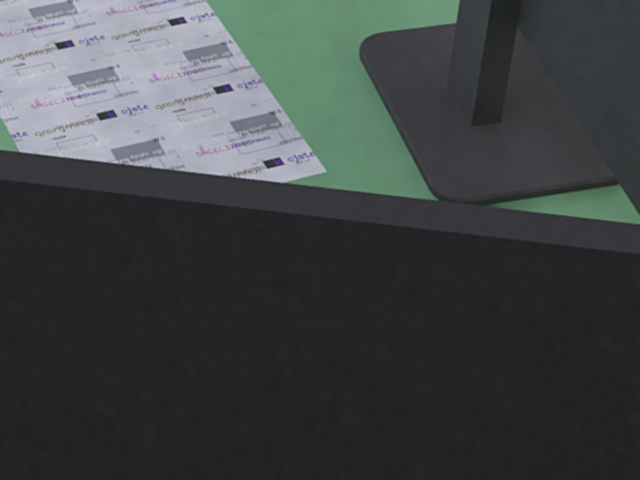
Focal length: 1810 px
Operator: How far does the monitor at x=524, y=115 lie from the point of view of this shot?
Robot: 1.44 m
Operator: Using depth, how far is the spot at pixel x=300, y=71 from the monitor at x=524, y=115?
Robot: 0.19 m
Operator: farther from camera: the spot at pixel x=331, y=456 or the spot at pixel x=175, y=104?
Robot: the spot at pixel x=175, y=104
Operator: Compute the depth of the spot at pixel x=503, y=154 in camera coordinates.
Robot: 1.40 m
